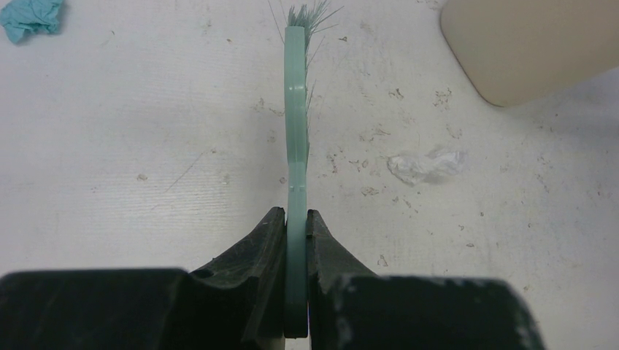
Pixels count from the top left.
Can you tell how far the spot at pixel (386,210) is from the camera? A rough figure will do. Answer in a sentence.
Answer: From where the picture was taken, the spot at pixel (386,210) is about 0.36 metres away.
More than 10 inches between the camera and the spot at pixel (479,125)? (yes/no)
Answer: Yes
